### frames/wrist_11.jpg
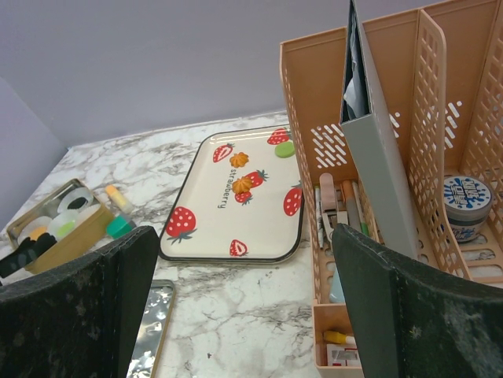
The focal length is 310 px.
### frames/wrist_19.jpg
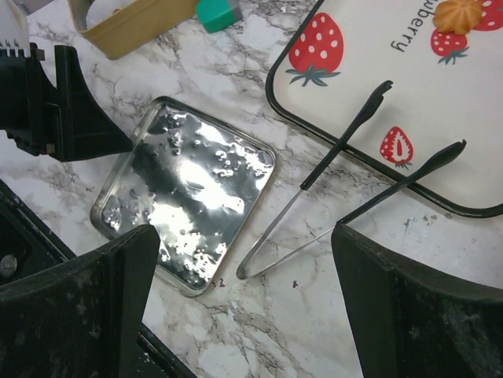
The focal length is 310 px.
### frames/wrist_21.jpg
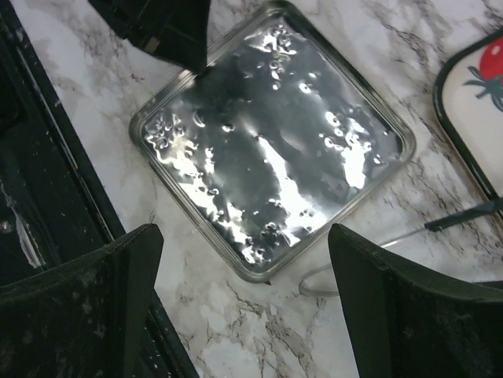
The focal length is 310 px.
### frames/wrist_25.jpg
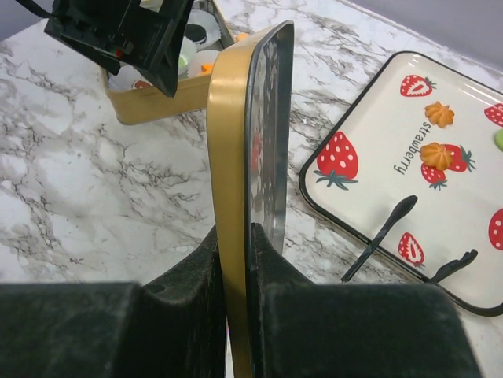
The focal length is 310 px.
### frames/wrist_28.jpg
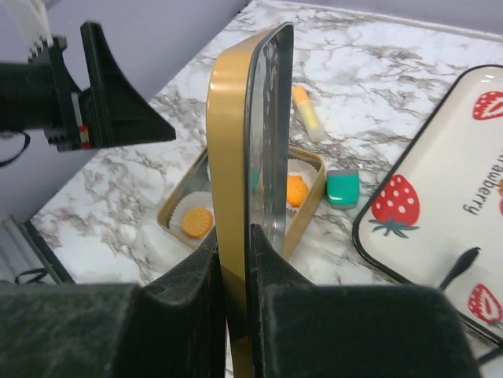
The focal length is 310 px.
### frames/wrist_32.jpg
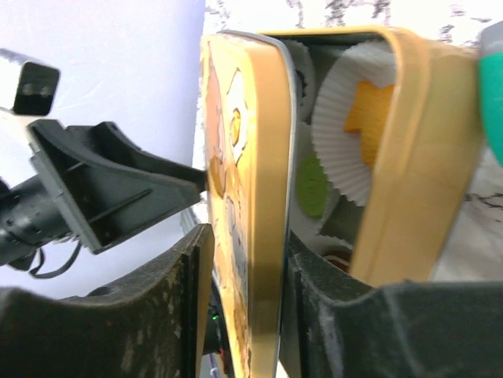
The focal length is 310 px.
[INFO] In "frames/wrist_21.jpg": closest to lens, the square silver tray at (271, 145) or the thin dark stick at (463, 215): thin dark stick
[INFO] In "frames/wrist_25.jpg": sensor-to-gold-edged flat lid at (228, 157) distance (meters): 0.09
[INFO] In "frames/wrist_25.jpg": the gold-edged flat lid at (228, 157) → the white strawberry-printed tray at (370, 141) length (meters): 0.38
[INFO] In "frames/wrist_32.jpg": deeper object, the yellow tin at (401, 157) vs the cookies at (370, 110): cookies
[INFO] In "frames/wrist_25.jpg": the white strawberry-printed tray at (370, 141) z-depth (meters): 0.43
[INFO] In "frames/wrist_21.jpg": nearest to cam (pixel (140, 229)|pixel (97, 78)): pixel (140, 229)
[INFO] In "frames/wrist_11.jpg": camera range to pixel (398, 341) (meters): 0.08
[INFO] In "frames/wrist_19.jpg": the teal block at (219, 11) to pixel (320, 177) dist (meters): 0.24
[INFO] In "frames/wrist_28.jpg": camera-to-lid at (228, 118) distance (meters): 0.08
